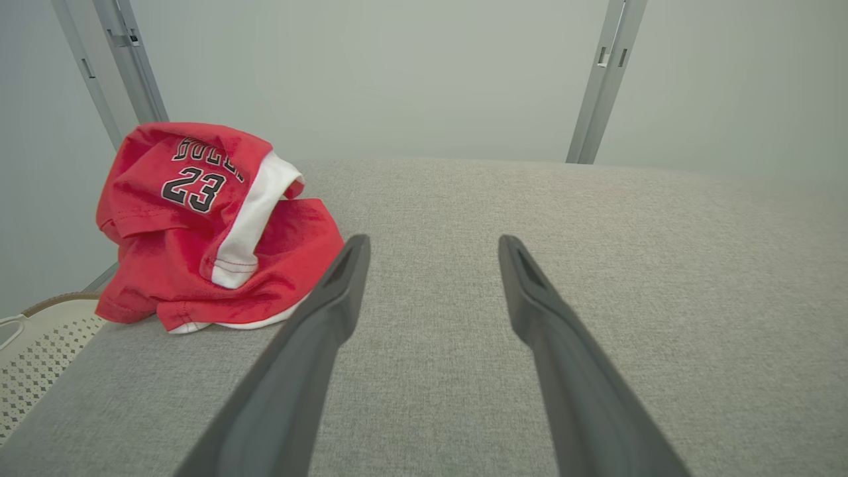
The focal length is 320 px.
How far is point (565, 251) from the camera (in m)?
0.282
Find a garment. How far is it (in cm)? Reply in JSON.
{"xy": [228, 247], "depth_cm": 20.2}
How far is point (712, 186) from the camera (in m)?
0.416
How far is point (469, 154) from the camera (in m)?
0.782
